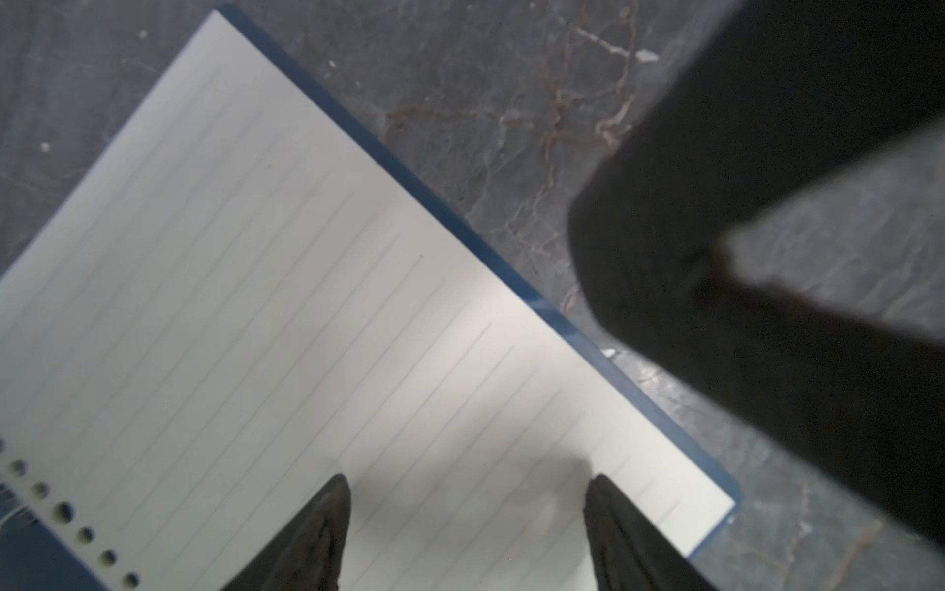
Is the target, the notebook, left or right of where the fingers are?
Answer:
left
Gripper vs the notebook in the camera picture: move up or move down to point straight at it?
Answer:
up
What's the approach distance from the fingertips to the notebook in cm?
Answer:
2.6 centimeters
